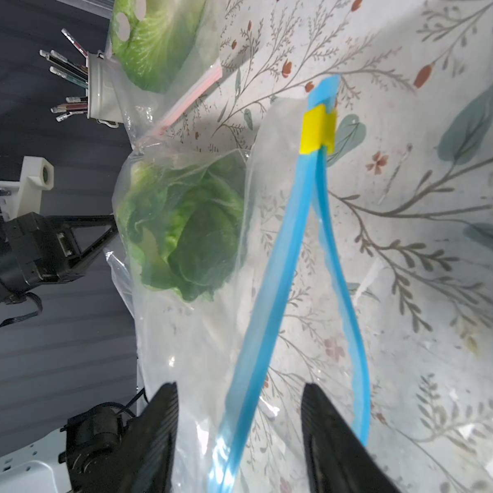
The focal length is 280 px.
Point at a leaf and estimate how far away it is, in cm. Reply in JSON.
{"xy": [464, 137], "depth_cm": 10.9}
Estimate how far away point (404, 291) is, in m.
0.130
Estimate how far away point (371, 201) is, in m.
0.144
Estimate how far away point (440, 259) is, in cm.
11.7
